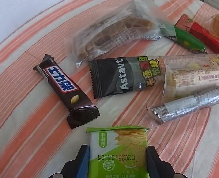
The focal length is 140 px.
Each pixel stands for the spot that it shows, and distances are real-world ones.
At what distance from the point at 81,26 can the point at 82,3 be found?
0.366 feet

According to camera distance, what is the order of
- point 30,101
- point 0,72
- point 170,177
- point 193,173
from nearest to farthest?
point 170,177
point 193,173
point 30,101
point 0,72

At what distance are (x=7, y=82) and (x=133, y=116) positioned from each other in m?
0.162

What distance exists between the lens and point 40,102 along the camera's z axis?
135 millimetres

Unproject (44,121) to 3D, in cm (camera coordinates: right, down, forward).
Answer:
(-6.2, 2.8, 12.4)

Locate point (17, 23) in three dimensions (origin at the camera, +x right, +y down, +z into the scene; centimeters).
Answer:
(-19.6, -14.9, 24.1)

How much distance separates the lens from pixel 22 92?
144 millimetres

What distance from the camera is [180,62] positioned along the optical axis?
0.140 m

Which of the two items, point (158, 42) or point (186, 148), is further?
point (158, 42)

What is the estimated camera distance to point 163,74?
0.139 metres

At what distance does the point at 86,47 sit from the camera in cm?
15.8

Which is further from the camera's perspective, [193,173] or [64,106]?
[64,106]

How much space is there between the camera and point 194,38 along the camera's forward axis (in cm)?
17.4

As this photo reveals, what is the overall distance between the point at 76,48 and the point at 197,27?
189 millimetres

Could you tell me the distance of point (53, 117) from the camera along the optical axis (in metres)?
0.125

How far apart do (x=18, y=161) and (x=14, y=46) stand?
191mm

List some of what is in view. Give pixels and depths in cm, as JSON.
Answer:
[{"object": "brown chocolate bar", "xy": [65, 87], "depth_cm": 13.5}, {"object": "green cracker packet", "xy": [118, 156], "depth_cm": 9.6}, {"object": "silver-wrapped stick", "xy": [186, 104], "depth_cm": 11.3}, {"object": "dark Astavt packet", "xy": [118, 76], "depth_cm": 13.8}, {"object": "red packet", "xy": [209, 36], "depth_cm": 17.7}]

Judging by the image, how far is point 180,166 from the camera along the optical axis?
95 mm
